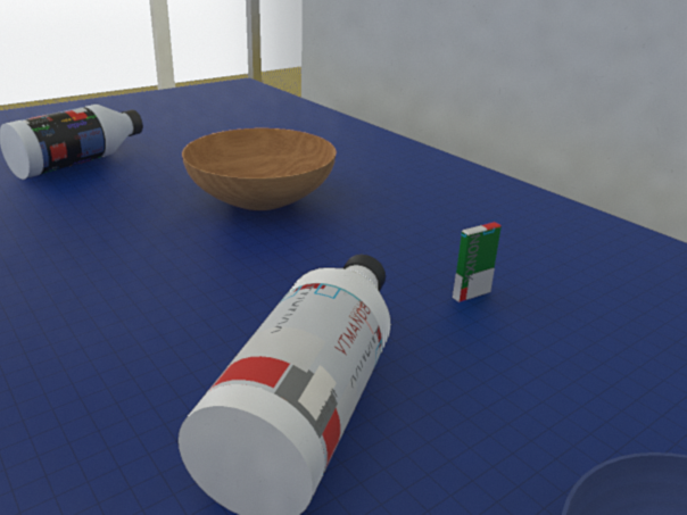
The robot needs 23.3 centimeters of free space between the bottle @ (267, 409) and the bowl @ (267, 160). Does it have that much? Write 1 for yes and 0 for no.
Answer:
0
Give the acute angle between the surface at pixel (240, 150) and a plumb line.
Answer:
34 degrees.
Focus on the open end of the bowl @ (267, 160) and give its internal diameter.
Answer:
14.5 centimeters.
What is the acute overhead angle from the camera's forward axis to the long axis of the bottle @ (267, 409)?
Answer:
18 degrees.
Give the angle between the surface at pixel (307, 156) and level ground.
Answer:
55 degrees.
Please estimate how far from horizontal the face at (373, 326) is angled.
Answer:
62 degrees.
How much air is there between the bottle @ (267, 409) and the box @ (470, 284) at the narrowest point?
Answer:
6.1 centimeters.
